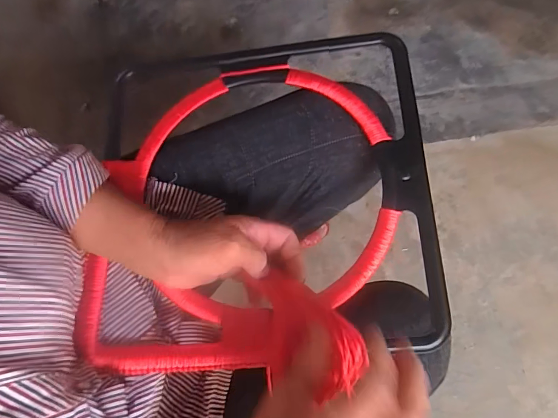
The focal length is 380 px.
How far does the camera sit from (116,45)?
104.3 centimetres

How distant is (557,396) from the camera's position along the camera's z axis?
0.745m

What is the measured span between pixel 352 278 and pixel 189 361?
0.161 m

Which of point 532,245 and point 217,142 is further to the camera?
point 532,245

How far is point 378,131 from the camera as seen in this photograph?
38.1cm

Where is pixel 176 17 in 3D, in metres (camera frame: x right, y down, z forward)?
(-0.293, -0.546, 1.079)

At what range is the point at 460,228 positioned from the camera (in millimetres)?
841

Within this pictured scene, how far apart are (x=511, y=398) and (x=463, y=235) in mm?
326

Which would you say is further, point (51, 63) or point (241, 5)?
point (241, 5)

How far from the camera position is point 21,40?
3.221 ft

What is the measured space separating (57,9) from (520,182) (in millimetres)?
1269

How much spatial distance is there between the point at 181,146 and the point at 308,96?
0.473 feet

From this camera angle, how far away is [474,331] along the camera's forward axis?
2.520 feet

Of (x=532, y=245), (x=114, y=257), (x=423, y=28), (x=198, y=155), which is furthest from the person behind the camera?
(x=423, y=28)

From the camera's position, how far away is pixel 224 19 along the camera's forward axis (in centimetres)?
111.5

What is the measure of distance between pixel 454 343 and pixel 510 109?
23.58 inches

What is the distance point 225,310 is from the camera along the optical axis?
0.347 meters

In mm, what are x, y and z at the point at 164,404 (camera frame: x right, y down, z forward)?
(-104, 178, 345)

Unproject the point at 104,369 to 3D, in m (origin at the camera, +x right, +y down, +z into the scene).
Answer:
(-0.144, 0.133, 0.312)

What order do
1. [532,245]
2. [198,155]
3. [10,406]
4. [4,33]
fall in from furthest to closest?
[4,33] → [532,245] → [198,155] → [10,406]

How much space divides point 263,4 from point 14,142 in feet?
3.181

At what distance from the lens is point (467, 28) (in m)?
1.096

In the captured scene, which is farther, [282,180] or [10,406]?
[282,180]
